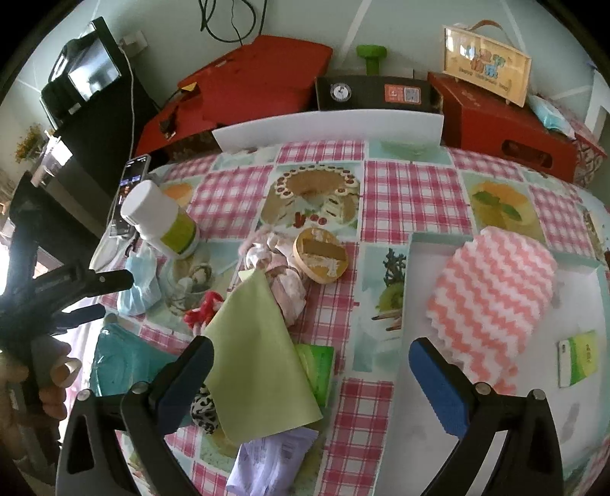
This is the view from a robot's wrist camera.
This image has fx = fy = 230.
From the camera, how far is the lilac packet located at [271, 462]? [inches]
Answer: 5.0in.
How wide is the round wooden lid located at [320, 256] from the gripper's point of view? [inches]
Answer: 2.0in, roughly.
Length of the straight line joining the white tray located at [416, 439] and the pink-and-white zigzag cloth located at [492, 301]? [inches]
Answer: Looks like 4.8in.
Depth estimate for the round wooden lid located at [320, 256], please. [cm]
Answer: The round wooden lid located at [320, 256] sits about 19.3cm away.
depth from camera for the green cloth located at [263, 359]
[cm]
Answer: Approximately 15.7cm.
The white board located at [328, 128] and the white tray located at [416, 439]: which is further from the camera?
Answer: The more distant is the white board.
